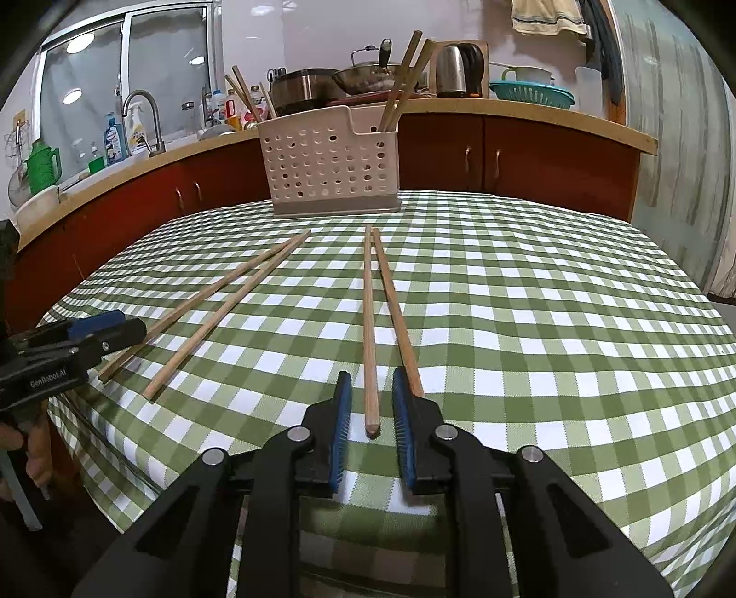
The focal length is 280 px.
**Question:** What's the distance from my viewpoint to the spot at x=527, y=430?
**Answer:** 99 millimetres

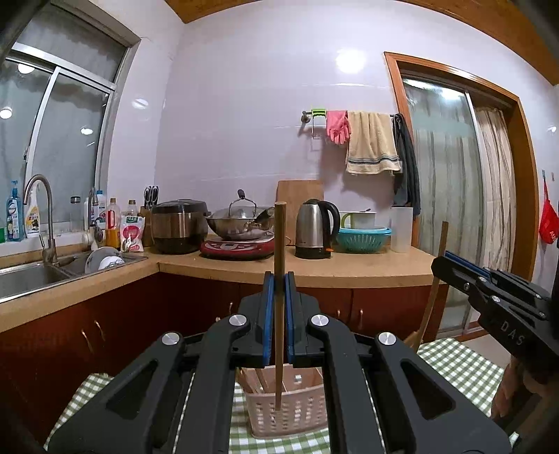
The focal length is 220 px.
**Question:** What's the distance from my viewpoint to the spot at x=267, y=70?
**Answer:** 1164 millimetres

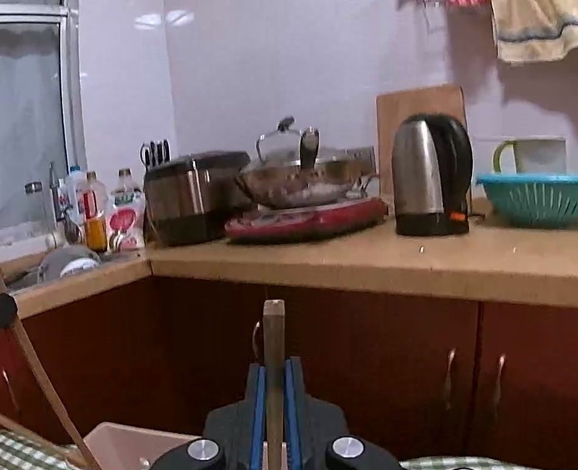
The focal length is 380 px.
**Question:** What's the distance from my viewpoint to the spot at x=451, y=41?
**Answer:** 874 millimetres

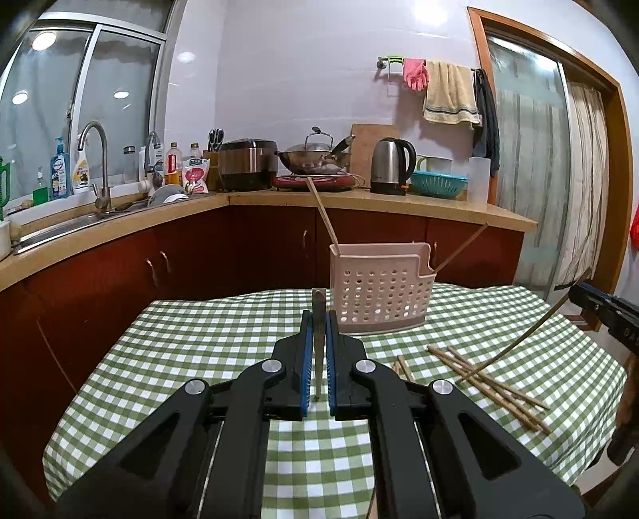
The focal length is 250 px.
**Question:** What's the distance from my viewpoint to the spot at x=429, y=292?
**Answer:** 403 millimetres

